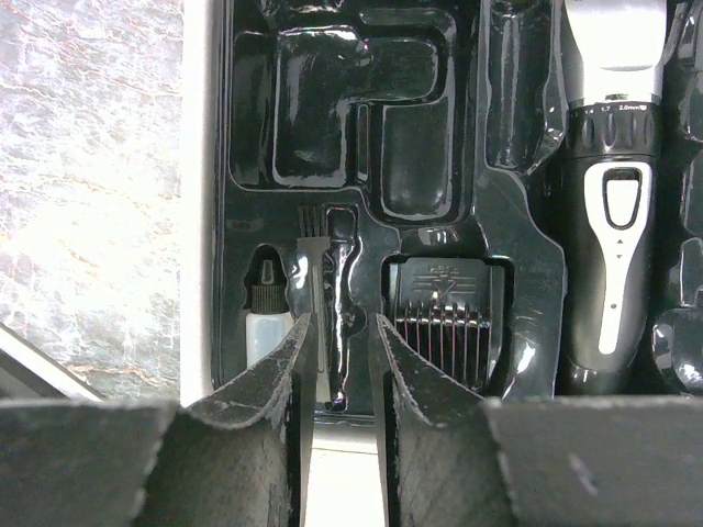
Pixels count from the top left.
(1) How far off is the small black-bristled brush seen at column 313, row 242 from whoever took this picture?
Solution: About 6.9 inches
(2) How should I move, left or right, to get my gripper in line with the small black-bristled brush seen at column 313, row 242?
Solution: Left
